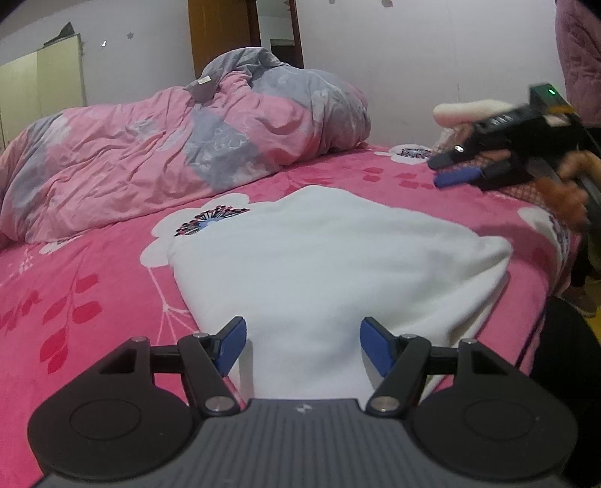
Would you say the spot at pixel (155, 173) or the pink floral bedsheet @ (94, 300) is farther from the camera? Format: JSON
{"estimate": "spot at pixel (155, 173)"}
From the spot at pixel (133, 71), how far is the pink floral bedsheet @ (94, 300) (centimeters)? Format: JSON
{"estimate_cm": 244.3}
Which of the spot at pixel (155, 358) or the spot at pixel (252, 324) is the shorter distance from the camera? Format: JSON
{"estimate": "spot at pixel (155, 358)"}
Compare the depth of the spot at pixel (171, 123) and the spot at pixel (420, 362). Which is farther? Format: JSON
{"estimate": "spot at pixel (171, 123)"}
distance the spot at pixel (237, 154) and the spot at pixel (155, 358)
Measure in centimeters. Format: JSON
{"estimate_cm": 55.5}
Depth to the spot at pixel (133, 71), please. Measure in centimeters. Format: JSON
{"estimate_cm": 166.8}
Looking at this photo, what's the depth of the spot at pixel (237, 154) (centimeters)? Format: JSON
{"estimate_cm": 56.8}
